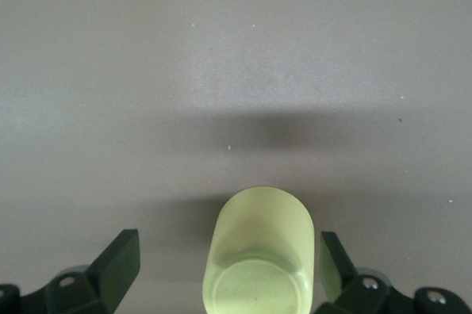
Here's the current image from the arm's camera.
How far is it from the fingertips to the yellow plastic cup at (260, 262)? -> 2.3 centimeters
